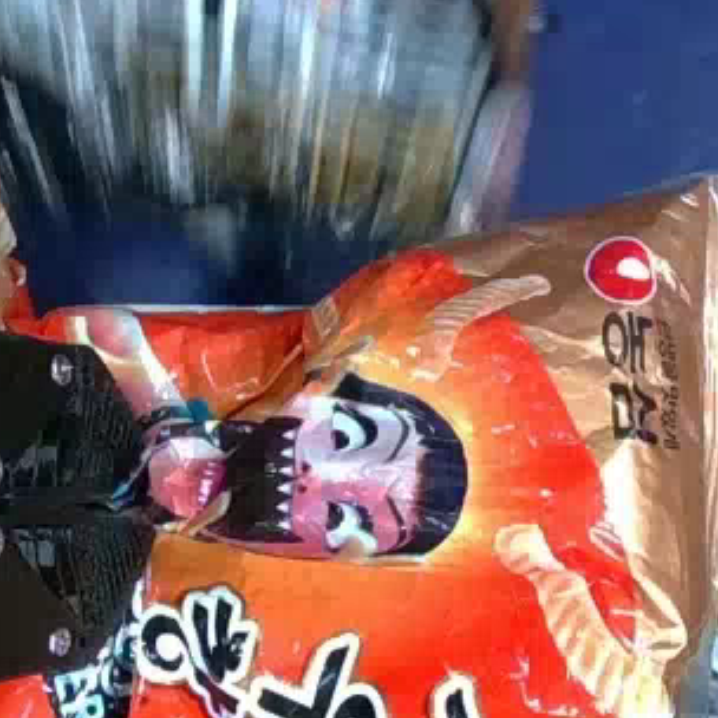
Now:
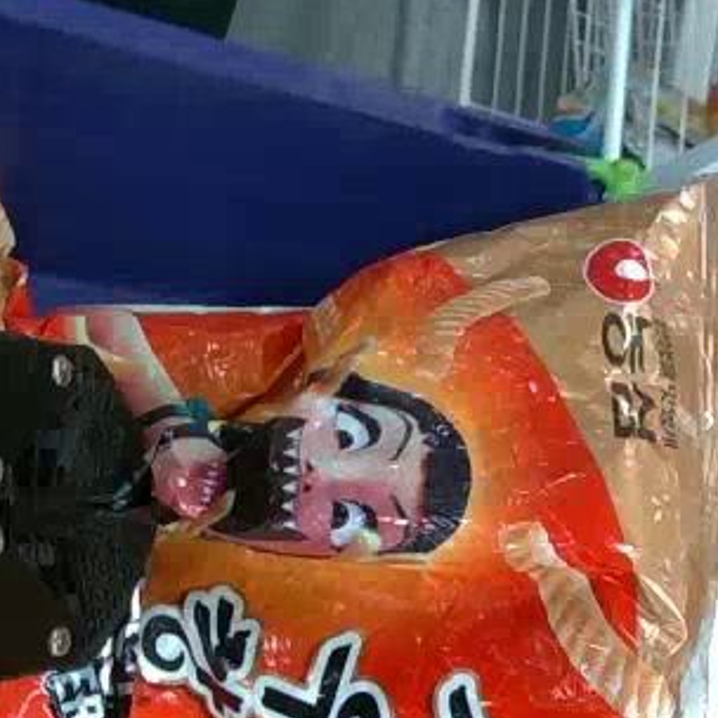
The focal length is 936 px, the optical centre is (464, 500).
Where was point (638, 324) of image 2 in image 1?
moved
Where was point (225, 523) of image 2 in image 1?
moved
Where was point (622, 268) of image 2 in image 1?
moved
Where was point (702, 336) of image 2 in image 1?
moved
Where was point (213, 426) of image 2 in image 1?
moved
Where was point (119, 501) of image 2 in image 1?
moved
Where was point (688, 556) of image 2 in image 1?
moved
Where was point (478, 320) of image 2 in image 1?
moved
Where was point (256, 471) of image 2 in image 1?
moved
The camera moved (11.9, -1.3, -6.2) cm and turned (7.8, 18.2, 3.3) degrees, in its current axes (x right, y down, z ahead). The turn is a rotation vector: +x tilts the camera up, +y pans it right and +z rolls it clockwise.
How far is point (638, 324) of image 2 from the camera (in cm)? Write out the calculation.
In image 1: it moved, so can't triangulate
Estimated depth ≈ 16.8 cm
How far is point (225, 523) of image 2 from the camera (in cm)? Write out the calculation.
In image 1: it moved, so can't triangulate
Estimated depth ≈ 16.7 cm
